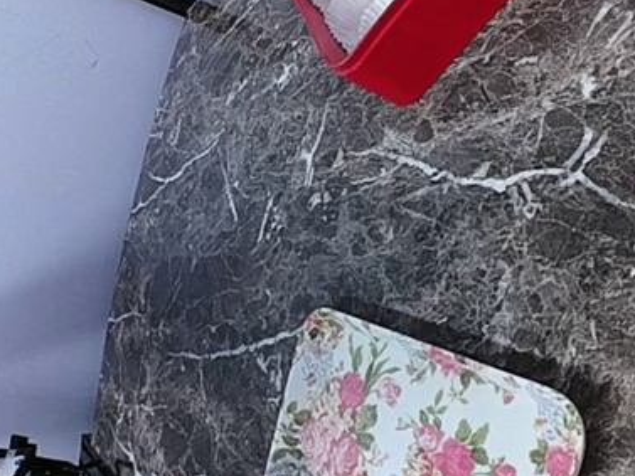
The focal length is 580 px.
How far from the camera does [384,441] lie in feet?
1.01

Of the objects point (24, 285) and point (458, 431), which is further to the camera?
point (24, 285)

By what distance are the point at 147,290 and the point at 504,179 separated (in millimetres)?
518

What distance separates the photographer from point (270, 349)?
0.43 meters

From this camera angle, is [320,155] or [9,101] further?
[9,101]

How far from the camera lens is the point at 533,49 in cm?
29.5

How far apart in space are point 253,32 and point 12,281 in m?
0.49

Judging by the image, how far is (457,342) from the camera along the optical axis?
0.950 feet

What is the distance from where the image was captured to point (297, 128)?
1.588 feet

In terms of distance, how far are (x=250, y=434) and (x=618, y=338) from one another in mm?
300

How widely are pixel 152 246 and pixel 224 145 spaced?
0.634 ft

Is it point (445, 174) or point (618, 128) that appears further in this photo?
point (445, 174)

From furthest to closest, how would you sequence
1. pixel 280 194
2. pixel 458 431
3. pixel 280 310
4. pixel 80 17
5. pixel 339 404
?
1. pixel 80 17
2. pixel 280 194
3. pixel 280 310
4. pixel 339 404
5. pixel 458 431

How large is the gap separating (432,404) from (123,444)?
51.0 cm

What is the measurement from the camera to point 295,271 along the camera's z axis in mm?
429

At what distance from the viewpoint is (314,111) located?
46.9 centimetres

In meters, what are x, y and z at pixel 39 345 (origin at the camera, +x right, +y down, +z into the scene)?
(-0.416, 0.151, 0.783)

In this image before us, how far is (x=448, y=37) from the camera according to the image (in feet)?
1.09

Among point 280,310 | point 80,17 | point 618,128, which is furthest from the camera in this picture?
point 80,17

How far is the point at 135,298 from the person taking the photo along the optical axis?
2.393 feet

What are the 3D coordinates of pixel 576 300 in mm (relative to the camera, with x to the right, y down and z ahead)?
(116, 27, 239)

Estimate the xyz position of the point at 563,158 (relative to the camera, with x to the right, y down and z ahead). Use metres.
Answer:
(0.119, -0.040, 0.263)

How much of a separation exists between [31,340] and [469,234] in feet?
2.33
